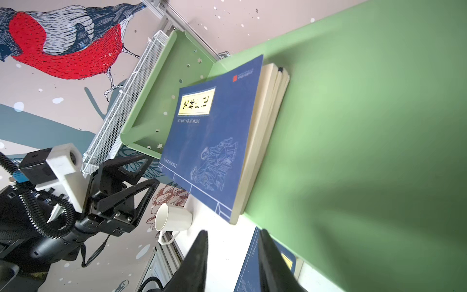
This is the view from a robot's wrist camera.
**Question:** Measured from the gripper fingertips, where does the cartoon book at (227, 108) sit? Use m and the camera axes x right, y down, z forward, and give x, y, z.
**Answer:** (-0.004, -0.083, 0.070)

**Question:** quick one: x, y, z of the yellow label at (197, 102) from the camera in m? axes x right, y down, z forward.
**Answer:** (-0.048, -0.051, 0.222)

